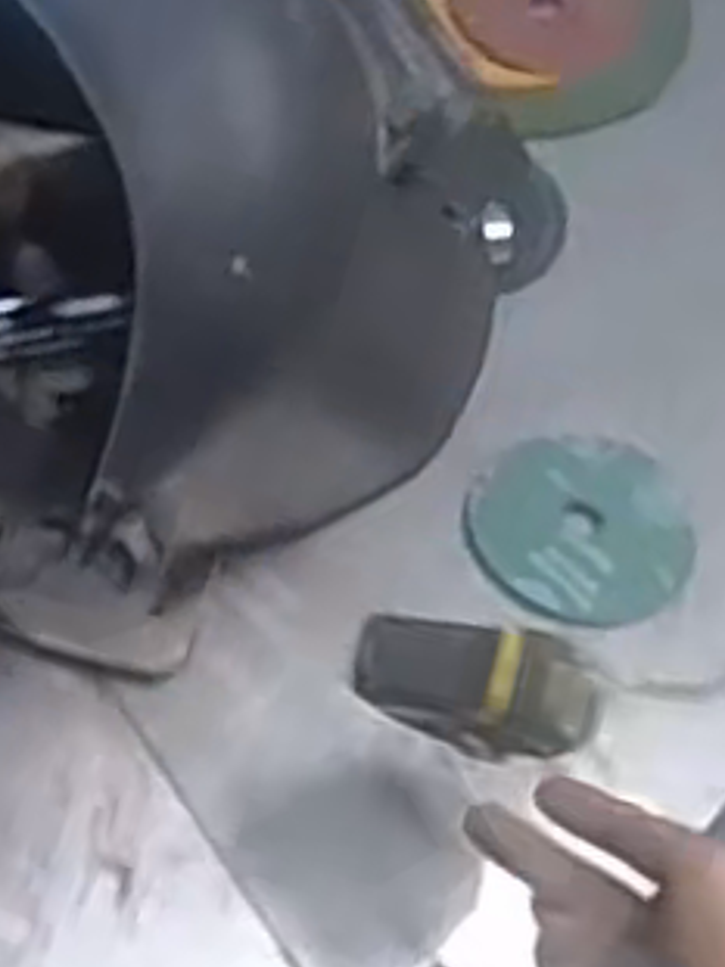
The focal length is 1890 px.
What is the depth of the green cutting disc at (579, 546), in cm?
78.5
